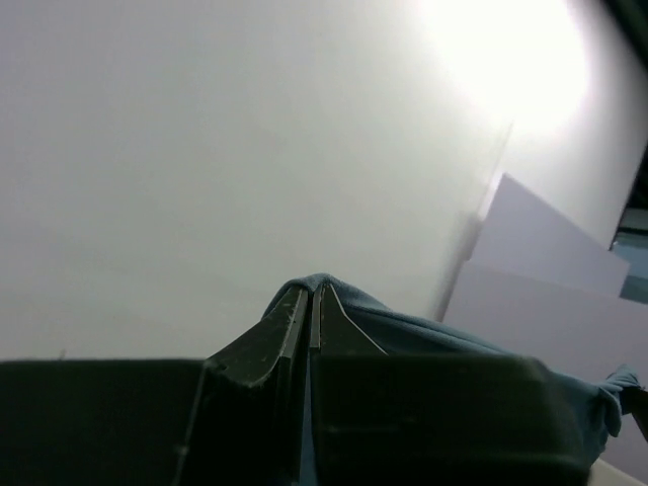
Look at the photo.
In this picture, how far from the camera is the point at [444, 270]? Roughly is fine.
1.31 meters
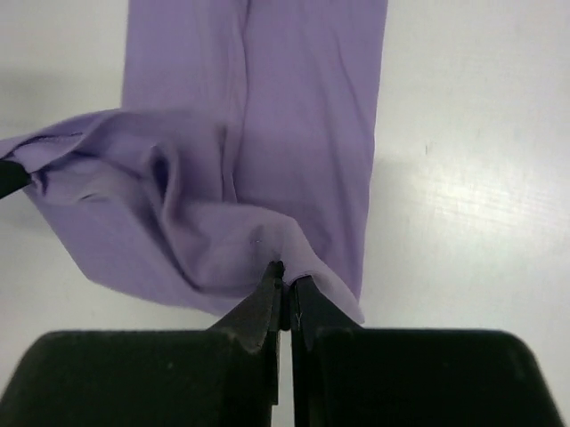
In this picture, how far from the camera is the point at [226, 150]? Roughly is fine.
0.26 meters
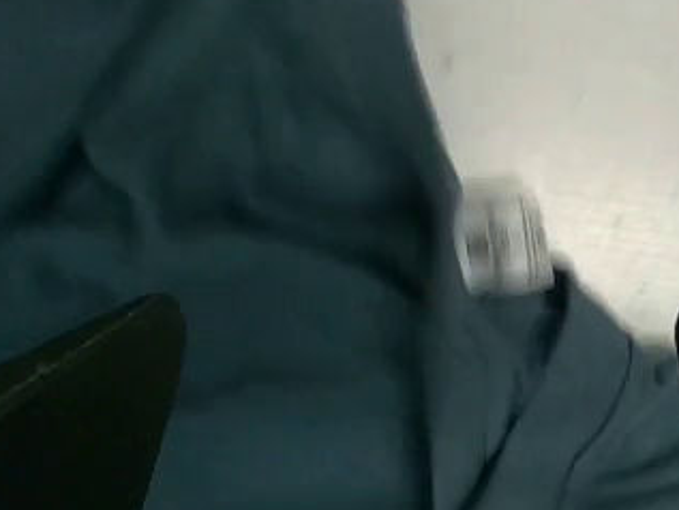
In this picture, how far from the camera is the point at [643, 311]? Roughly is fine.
0.26 meters
